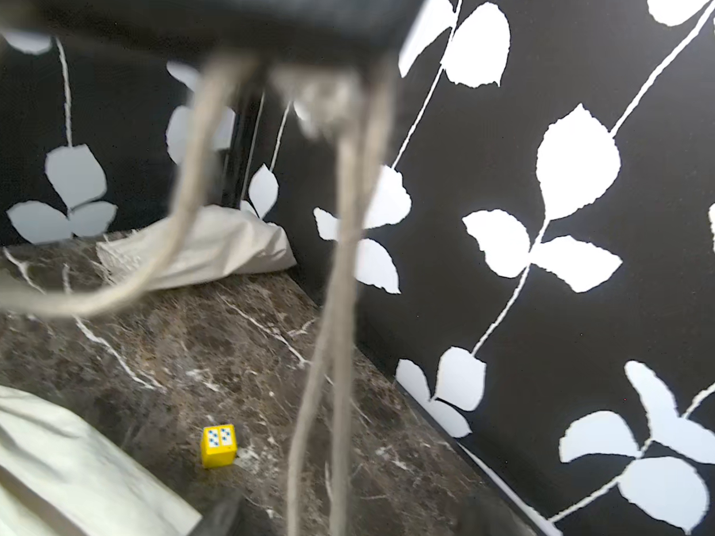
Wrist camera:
| the small yellow cube lateral position vs fingertips | left 13.3 centimetres |
| the small yellow cube distance from viewpoint | 39.7 centimetres |
